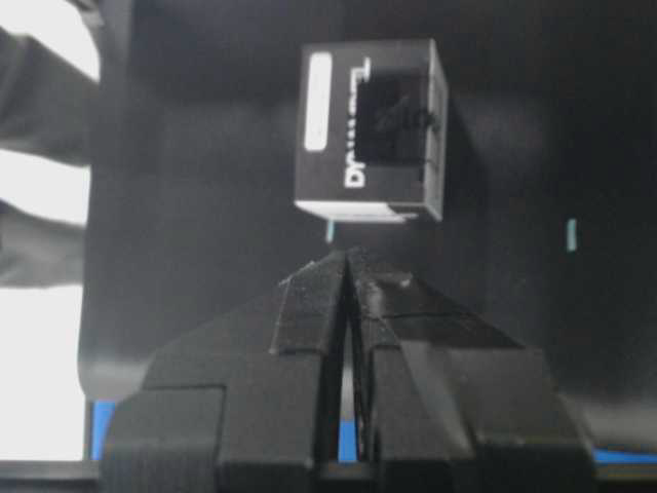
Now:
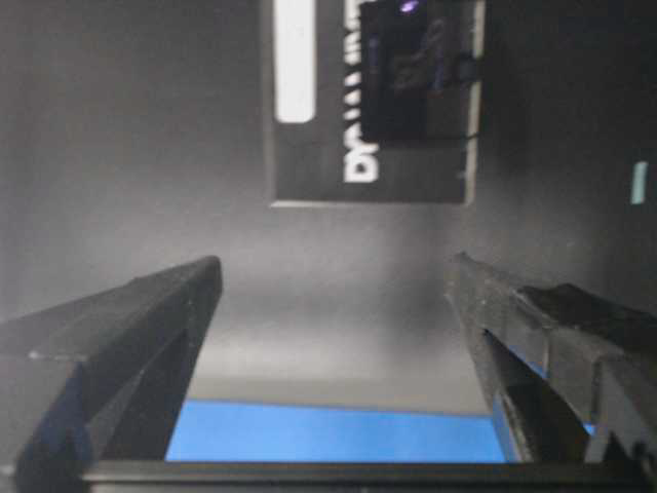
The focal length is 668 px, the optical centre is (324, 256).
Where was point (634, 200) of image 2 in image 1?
[569, 248]
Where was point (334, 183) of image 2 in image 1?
[336, 188]
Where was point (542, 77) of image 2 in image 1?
[497, 157]
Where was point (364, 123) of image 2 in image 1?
[357, 150]
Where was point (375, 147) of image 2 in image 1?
[364, 165]
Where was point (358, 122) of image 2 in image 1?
[354, 149]
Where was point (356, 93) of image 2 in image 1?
[353, 132]
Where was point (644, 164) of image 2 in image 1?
[574, 221]
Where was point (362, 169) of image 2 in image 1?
[355, 179]
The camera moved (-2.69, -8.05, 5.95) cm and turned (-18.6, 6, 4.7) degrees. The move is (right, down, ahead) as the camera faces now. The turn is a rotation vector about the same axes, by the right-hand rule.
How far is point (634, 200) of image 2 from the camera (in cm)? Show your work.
Same point in image 1: (569, 248)
Lens distortion: small
Without the rotation = (569, 248) rotated by (18.6, -6, -4.7) degrees = (494, 8)
Disparity in y = 8 − 200 = -192 px
Pixels from centre = 8 − 256 = -248 px
Depth = (focal length × move down − pixels from centre × move ahead) / disparity = (668 × (-8.05) − (-248) × 5.95) / (-192) = (-5377.4 − (-1475.6)) / (-192) = -3901.8 / (-192) = 20.3 cm
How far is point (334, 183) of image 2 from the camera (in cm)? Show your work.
Same point in image 1: (336, 188)
Lens distortion: small
Without the rotation = (336, 188) rotated by (18.6, -6, -4.7) degrees = (247, -46)
Disparity in y = -46 − 183 = -229 px
Pixels from centre = -46 − 256 = -302 px
Depth = (focal length × move down − pixels from centre × move ahead) / disparity = (668 × (-8.05) − (-302) × 5.95) / (-229) = (-5377.4 − (-1796.9)) / (-229) = -3580.5 / (-229) = 15.6 cm
